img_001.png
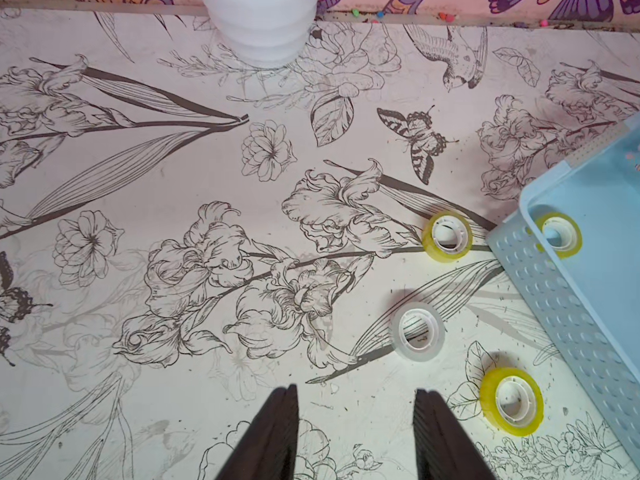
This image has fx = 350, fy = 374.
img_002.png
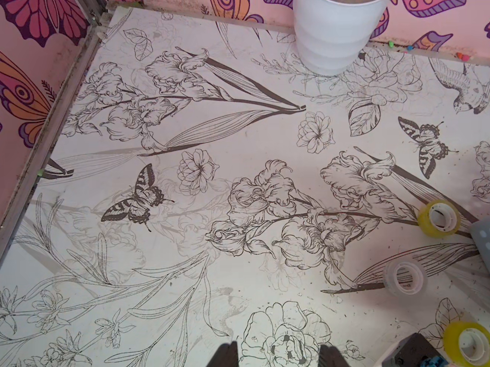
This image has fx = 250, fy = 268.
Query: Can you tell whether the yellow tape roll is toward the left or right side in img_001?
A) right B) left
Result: A
